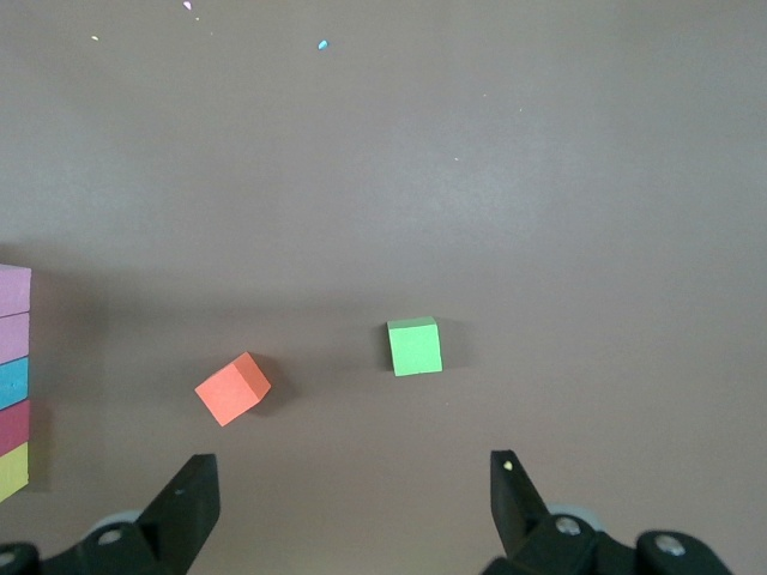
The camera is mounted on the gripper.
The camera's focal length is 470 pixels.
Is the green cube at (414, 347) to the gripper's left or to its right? right
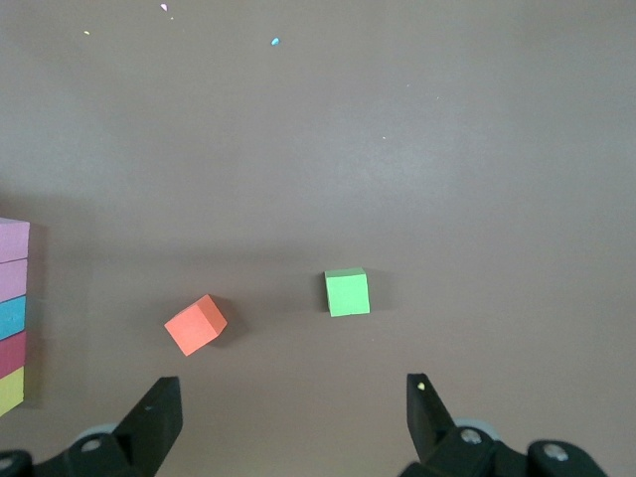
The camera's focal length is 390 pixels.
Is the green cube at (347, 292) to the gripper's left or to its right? right
